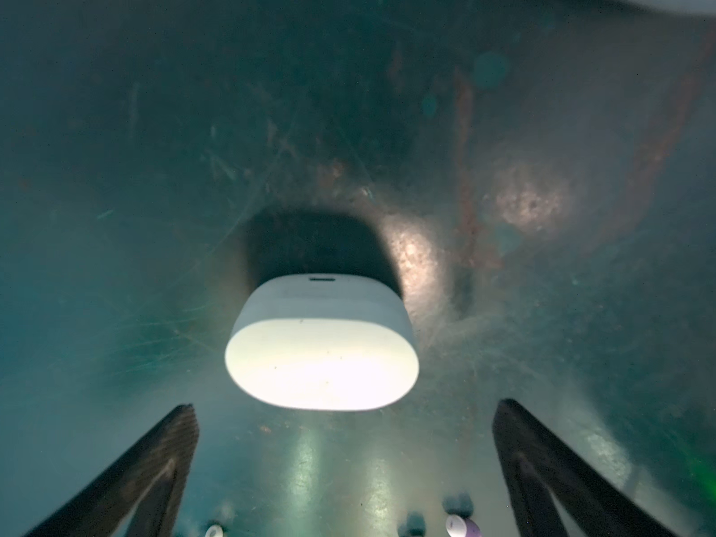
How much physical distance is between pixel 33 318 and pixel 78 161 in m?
0.079

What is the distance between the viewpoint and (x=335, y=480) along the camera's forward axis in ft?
0.623

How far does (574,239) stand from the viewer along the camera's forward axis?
0.322 feet

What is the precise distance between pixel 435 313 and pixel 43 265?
0.145 m

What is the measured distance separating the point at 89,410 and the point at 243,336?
13.5cm

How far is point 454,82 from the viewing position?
0.073 metres

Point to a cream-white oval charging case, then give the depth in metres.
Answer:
(321, 358), 0.091 metres

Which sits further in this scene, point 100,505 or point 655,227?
point 655,227

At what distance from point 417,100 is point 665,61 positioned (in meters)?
0.056

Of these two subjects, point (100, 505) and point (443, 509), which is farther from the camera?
point (443, 509)

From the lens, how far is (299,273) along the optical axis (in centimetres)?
10.4

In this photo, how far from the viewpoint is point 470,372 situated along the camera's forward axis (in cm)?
13.3

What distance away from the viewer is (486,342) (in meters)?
0.123

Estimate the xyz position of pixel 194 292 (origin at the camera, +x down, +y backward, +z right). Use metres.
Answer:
(0.008, -0.108, -0.061)

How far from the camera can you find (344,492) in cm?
19.9

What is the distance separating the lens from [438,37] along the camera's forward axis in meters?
0.068

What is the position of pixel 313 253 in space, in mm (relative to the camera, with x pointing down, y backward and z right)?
(-5, -100, -15)
